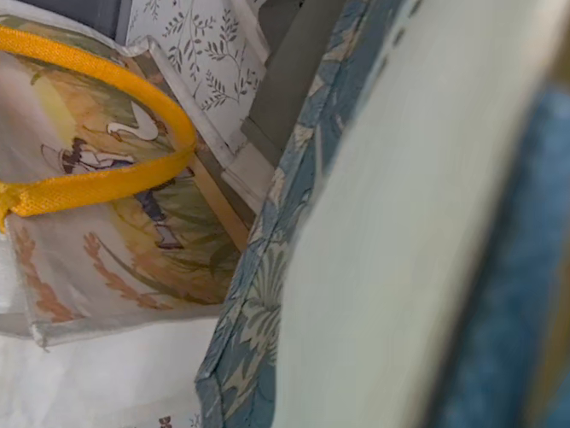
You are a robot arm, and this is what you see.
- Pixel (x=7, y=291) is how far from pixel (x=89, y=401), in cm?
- 9 cm
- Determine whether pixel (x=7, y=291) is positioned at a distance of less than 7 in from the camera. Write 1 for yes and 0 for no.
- 0
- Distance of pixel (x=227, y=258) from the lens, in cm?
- 46 cm
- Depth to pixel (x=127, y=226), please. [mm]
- 407 mm
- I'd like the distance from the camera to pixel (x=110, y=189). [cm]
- 35 cm
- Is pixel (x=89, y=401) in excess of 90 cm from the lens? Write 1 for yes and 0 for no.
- 0
